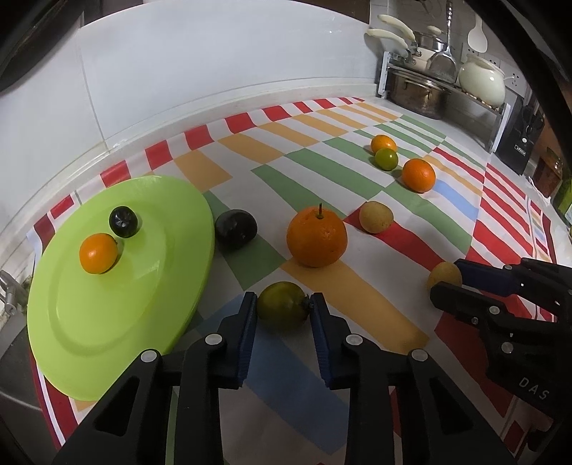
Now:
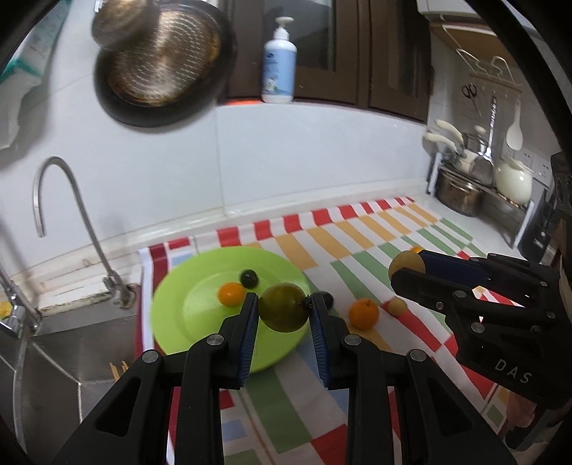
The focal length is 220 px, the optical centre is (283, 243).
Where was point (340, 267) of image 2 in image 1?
[268, 172]
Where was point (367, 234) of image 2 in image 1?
[307, 131]
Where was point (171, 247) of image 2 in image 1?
[54, 215]
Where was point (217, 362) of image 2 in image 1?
on the gripper
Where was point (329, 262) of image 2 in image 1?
[250, 170]
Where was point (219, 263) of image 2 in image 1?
[96, 214]
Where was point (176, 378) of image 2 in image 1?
on the gripper
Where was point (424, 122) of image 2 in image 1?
[365, 22]
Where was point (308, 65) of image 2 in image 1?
out of view
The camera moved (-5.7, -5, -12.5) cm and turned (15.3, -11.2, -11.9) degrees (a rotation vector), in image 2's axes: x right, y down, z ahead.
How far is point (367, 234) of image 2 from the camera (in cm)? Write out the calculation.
In image 1: (307, 131)
Lens distortion: too large to triangulate
Estimated depth ≈ 44.4 cm
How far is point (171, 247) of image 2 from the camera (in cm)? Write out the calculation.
In image 1: (54, 215)
Lens distortion: too large to triangulate
Estimated depth ≈ 36.4 cm
